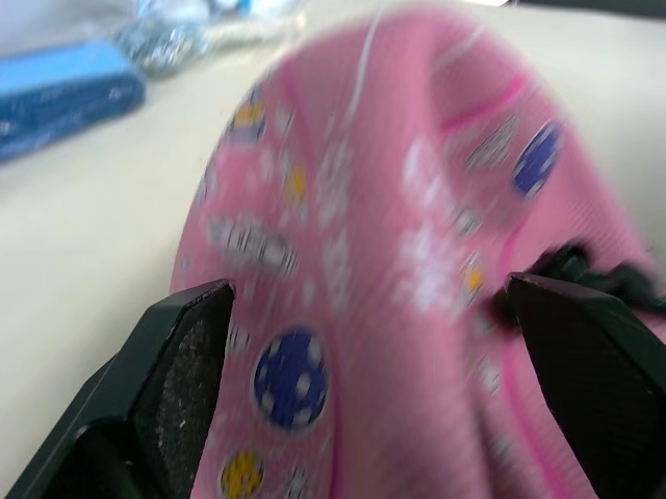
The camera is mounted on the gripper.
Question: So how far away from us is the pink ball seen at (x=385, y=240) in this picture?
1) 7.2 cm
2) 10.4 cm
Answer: 1)

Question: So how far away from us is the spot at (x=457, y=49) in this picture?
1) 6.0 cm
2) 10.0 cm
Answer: 2)

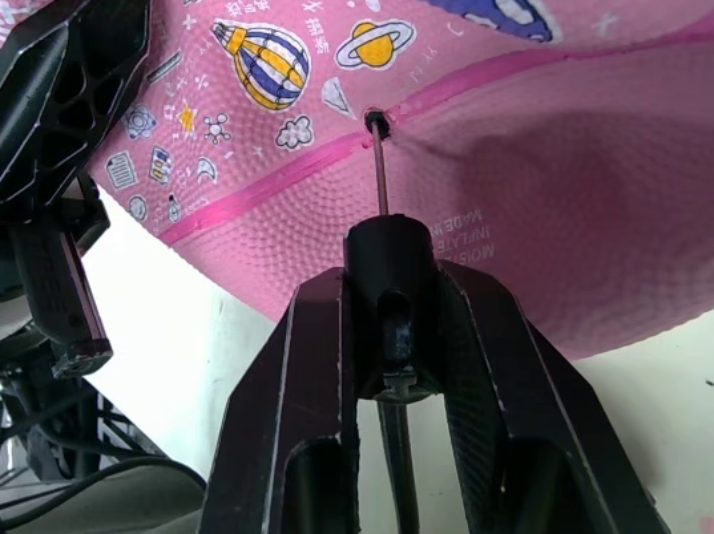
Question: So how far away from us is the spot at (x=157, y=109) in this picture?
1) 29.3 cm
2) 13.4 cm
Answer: 2)

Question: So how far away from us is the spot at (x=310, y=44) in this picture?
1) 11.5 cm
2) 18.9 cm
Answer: 1)

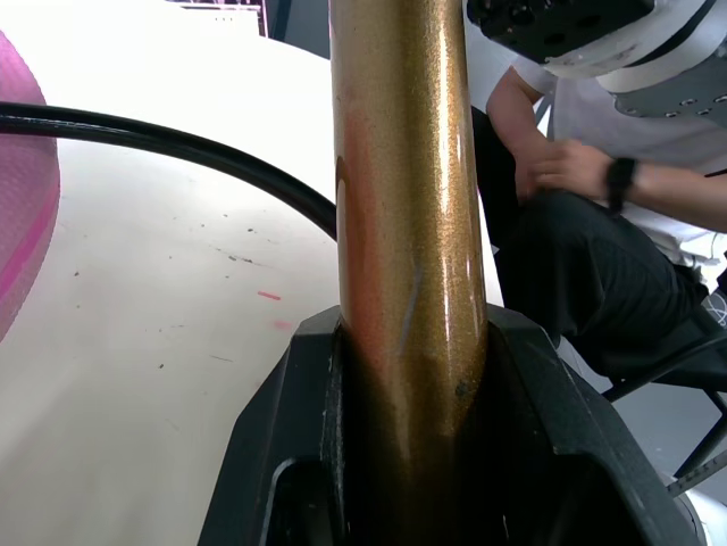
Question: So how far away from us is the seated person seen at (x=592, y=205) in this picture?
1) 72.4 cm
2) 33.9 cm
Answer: 1)

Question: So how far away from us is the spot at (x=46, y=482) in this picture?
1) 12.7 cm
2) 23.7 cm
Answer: 1)

